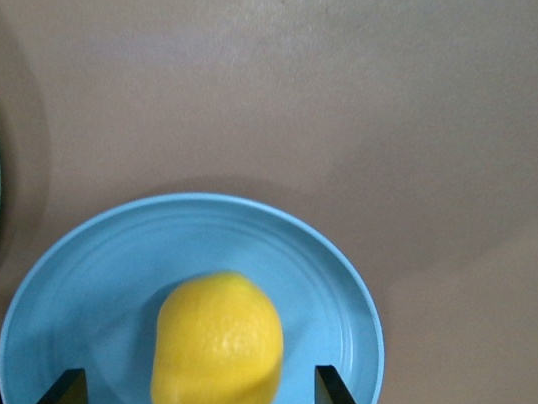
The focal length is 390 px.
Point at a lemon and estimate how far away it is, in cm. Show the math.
Pixel: (219, 334)
Opposite edges: (155, 353), (281, 366)
Apparent size = sqrt((281 - 155)^2 + (366 - 353)^2) = 127 px
Real size: about 6.2 cm
Depth = focal length * real size / apparent size = 390 * 6.2 / 127 = 19.0 cm
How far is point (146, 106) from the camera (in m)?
0.193
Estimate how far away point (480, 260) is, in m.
0.223
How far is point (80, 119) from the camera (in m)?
0.193
